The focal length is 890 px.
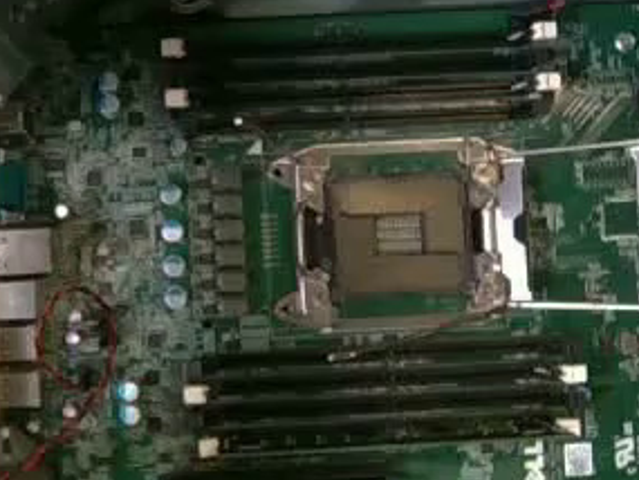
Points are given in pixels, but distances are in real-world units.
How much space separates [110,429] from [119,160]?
0.109 meters

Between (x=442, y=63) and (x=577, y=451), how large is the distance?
16.6cm

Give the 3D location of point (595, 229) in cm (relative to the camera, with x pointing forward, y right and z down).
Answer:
(38.0, 11.1, -0.5)

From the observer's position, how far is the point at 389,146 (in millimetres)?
368

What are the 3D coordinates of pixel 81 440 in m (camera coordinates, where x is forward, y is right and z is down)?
(0.352, -0.096, 0.081)

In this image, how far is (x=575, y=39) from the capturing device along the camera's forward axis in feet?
1.241

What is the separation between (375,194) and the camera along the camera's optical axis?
366mm

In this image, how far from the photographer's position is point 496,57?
14.59 inches

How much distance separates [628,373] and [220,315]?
0.549 feet

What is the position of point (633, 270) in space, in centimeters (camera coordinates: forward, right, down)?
(38.2, 12.6, 1.2)

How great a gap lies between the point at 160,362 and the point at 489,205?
147 millimetres

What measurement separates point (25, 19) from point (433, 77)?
16.8 centimetres

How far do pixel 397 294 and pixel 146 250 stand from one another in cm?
10.3

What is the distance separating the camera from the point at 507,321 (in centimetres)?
37.4

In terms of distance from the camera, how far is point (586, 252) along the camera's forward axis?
380mm

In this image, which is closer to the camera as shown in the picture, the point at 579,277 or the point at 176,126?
the point at 176,126

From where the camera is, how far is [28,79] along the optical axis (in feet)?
1.141

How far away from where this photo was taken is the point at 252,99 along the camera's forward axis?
0.357 meters

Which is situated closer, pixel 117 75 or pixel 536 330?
pixel 117 75

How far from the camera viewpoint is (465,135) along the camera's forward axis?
0.372 metres

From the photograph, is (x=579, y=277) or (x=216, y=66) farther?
(x=579, y=277)
